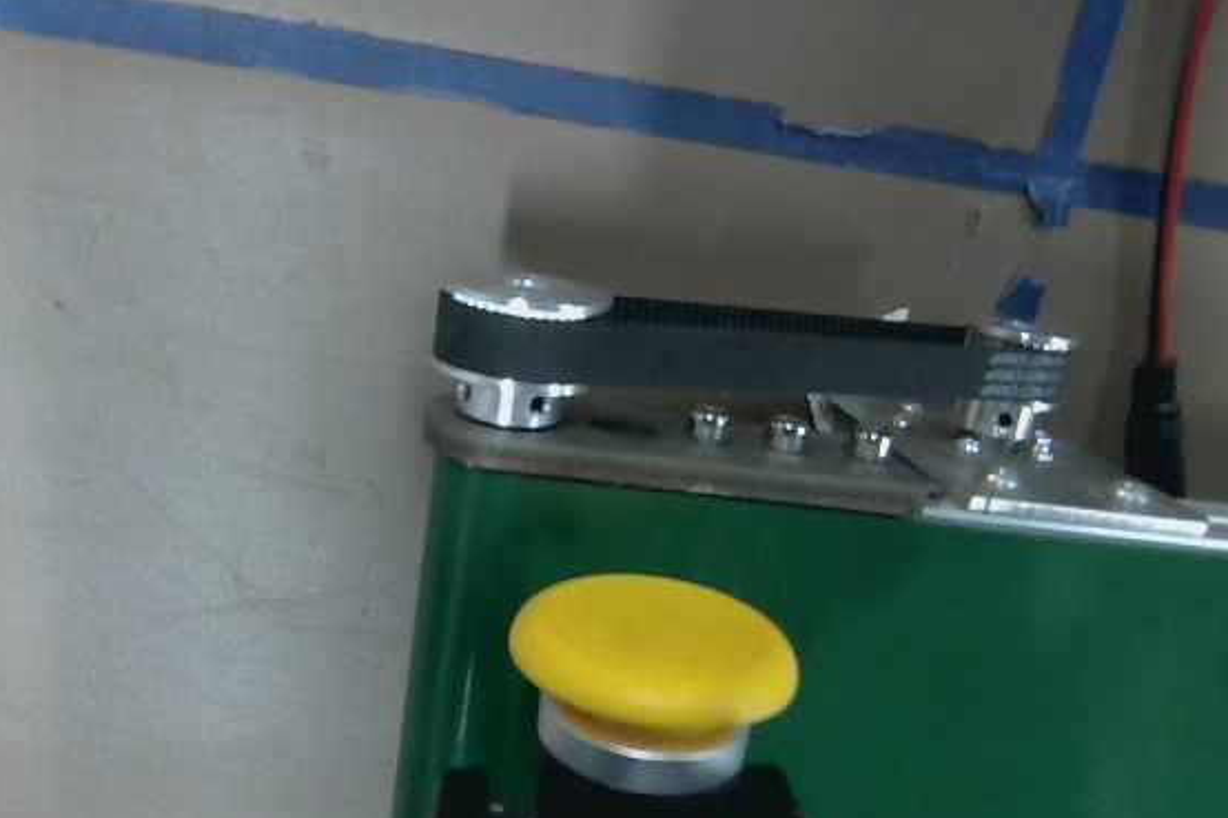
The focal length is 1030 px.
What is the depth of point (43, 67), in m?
0.20
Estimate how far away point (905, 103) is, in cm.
21.8
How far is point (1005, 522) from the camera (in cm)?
17.3
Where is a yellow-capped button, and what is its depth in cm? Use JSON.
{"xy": [661, 661], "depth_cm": 13.9}
